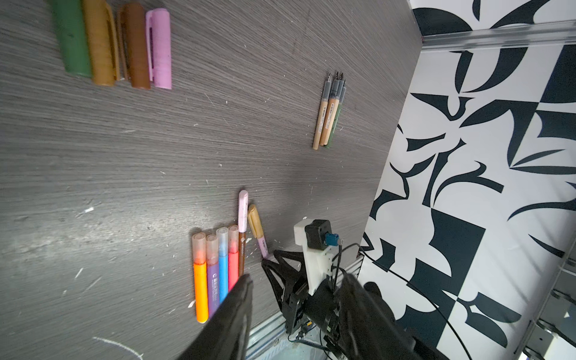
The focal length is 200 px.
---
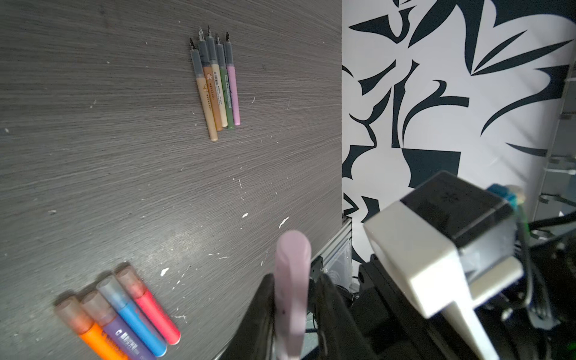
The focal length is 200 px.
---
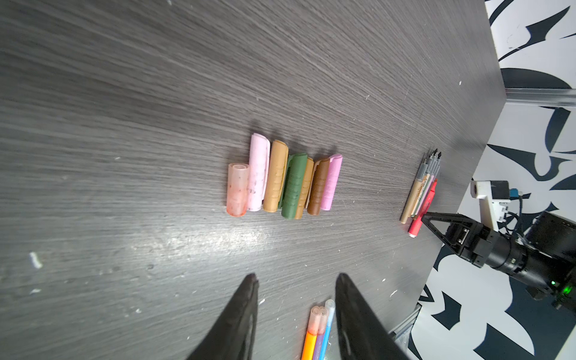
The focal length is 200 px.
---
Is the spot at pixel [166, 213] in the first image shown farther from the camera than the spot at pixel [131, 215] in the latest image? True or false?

True

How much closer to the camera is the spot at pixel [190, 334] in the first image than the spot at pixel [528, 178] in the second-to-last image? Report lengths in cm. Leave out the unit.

14.5

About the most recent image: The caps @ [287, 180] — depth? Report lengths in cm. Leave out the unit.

18.2

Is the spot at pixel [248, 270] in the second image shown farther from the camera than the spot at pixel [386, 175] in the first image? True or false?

False

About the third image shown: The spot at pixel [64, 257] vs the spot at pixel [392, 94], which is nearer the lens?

spot at pixel [64, 257]

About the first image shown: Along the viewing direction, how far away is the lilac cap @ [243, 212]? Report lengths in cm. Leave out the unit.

28.2

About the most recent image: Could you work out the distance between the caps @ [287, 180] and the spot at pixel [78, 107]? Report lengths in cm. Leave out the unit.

13.5

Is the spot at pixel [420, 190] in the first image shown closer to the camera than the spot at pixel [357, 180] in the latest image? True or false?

False

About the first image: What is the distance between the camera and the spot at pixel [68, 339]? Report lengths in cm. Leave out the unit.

19.2

